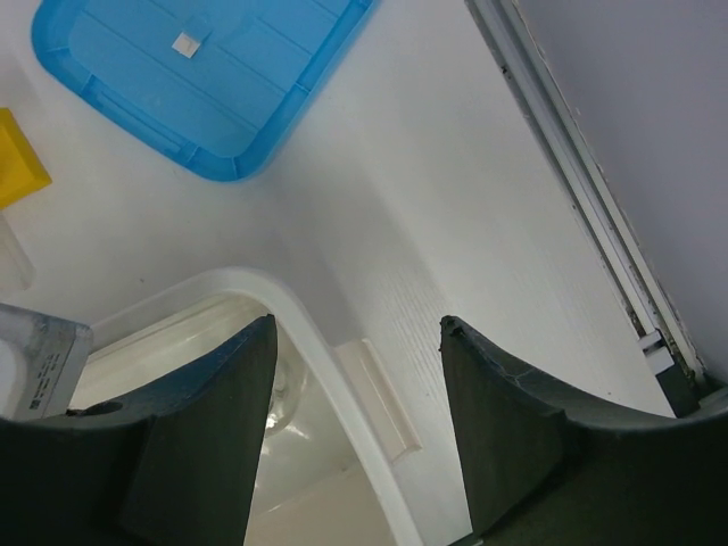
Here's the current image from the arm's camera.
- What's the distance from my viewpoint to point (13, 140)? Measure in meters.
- 0.393 meters
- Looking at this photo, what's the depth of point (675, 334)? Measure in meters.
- 0.454 meters
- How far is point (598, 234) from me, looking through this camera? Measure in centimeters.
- 44.3 centimeters
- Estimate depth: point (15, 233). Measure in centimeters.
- 40.8 centimeters
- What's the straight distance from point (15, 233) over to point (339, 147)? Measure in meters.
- 0.312 meters
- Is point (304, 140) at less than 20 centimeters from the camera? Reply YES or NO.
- NO
